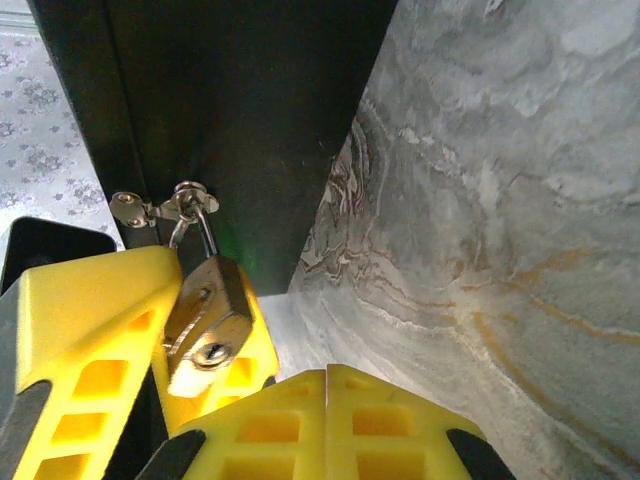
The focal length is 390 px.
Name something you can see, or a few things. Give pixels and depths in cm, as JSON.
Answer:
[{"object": "padlock", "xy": [205, 315], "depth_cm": 10.9}]

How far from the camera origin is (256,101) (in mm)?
120

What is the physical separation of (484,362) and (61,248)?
0.176 metres

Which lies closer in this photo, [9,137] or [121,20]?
[121,20]

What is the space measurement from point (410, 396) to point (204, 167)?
0.103 metres

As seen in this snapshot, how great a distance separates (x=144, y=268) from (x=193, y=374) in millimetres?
36

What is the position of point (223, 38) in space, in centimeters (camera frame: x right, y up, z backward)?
(-2.5, 5.2, -10.0)

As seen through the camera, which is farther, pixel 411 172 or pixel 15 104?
pixel 15 104

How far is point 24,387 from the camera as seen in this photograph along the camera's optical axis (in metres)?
0.078

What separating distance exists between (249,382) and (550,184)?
98 millimetres

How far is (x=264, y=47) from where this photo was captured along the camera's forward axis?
0.105 metres

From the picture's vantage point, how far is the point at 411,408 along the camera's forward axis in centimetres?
7.1

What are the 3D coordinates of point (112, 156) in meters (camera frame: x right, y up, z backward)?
(-0.066, 0.026, -0.122)

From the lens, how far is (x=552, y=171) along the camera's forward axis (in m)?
0.062

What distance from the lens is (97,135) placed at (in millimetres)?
114

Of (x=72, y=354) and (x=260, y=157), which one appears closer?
(x=72, y=354)

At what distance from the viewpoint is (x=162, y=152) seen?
126 millimetres

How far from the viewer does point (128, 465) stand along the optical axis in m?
0.129
